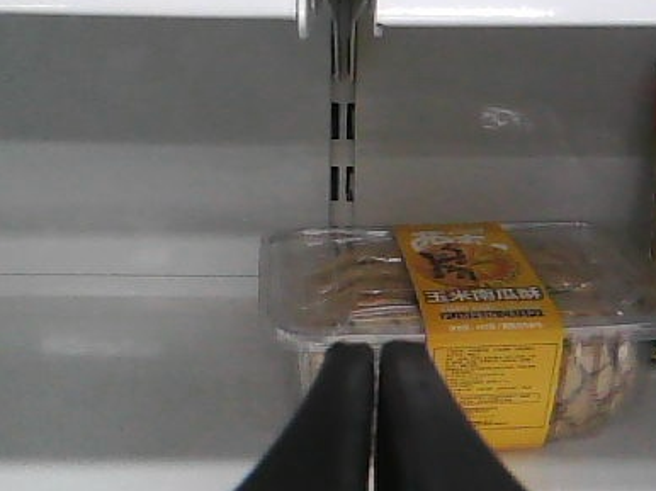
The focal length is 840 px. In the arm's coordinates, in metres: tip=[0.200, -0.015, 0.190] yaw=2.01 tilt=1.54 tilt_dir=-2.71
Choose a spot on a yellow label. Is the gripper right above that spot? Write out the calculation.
Yellow label: pixel (473, 313)
Where the gripper would land: below the picture
Error right in the picture ≈ 0.057 m
Error up in the picture ≈ 0.284 m
Picture right, in the arm's axes = (cos(yaw), sin(yaw)) = (cos(2.01), sin(2.01)) = (-0.425, 0.905)
Picture up, in the arm's axes = (-sin(yaw), cos(yaw)) = (-0.905, -0.425)
Move = error right × picture right + error up × picture up = 0.057 × (-0.425, 0.905) + 0.284 × (-0.905, -0.425) = (-0.281, -0.069) m
New position = tip + move = (0.200, -0.015) + (-0.281, -0.069) = (-0.081, -0.084) m
Distance to move = √((-0.281)² + (-0.069)²) = 0.289 m
Lined up (within 0.02 m)? 0.289 ≥ 0.02, so no
